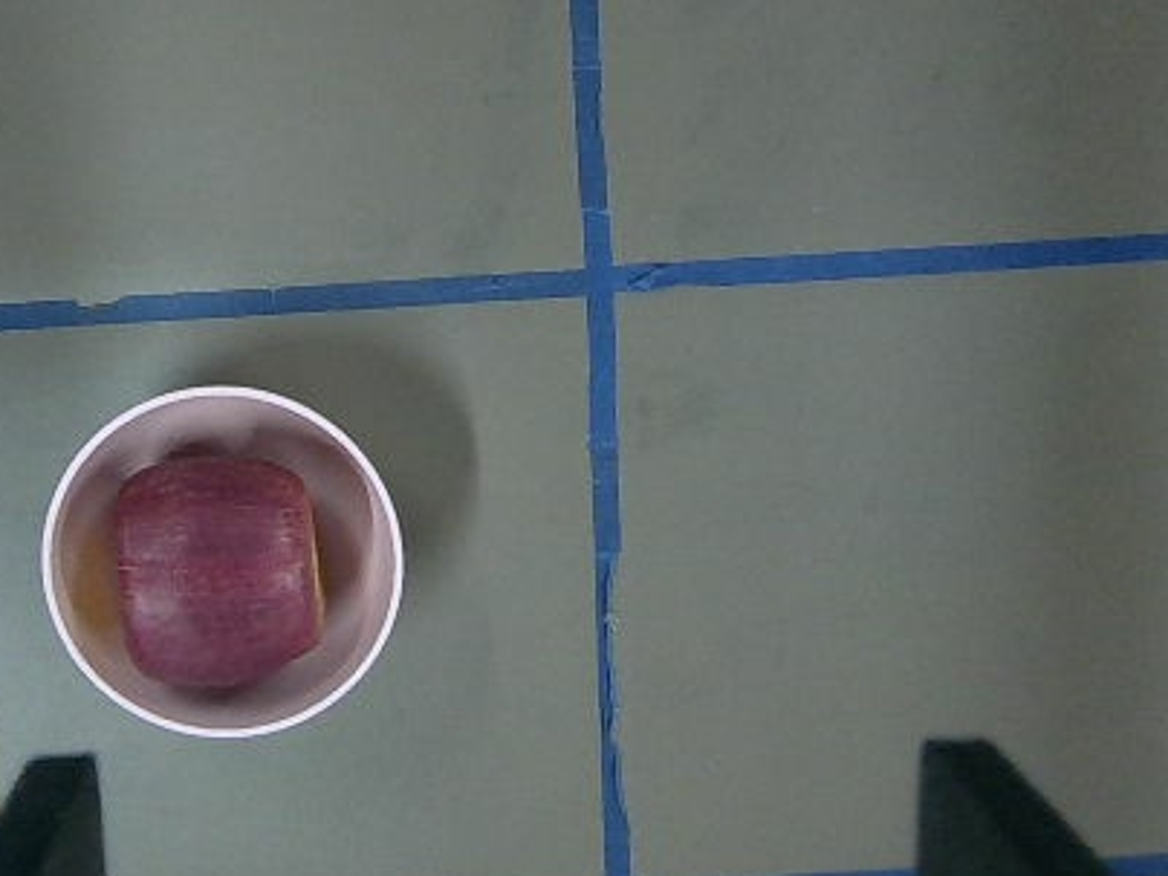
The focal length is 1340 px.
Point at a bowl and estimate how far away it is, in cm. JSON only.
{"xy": [218, 420], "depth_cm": 47.1}
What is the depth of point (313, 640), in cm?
45.6
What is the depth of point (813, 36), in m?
0.47
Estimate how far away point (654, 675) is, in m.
0.50
